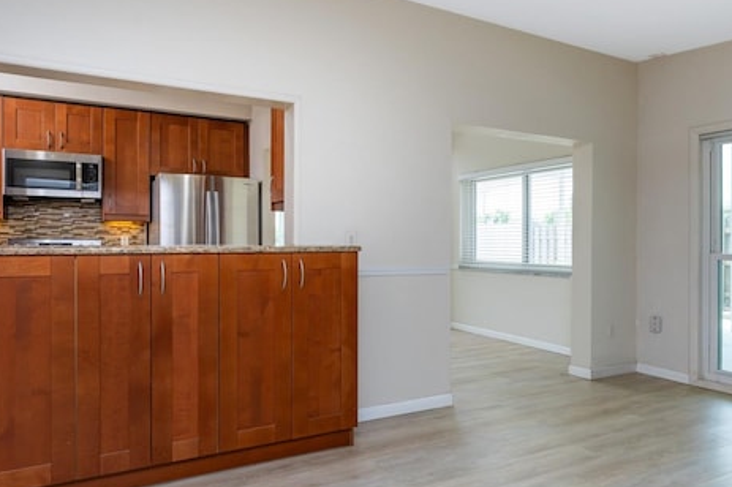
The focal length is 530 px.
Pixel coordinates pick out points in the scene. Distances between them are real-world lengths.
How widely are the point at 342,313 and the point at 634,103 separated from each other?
3706 millimetres

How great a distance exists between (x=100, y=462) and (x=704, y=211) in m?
4.73

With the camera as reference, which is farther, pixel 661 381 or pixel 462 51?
pixel 661 381

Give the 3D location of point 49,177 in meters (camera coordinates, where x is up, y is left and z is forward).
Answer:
(0.55, 2.65, 4.19)

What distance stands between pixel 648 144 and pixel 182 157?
13.9ft

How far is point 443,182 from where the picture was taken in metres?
3.77

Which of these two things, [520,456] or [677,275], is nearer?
[520,456]

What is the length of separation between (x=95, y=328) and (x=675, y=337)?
15.0ft

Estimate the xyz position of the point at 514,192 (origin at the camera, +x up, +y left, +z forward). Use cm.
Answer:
(61, -174, 643)

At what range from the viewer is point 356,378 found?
9.63 ft

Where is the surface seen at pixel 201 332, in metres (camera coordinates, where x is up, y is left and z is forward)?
(-0.42, 0.78, 2.44)

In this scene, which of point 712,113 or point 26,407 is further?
point 712,113

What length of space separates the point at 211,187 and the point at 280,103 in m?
1.95

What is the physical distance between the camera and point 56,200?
4.43 m

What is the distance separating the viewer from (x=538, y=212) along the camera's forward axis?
6097 millimetres

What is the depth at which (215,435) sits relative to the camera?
248 centimetres

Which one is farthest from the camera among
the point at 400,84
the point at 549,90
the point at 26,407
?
the point at 549,90

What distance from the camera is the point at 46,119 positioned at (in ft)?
14.0

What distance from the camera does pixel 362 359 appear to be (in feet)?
11.1

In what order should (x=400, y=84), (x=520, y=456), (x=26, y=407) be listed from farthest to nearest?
(x=400, y=84) > (x=520, y=456) > (x=26, y=407)

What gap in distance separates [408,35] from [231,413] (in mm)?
2660

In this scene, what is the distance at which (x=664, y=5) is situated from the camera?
377 cm

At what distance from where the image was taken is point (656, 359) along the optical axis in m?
4.88
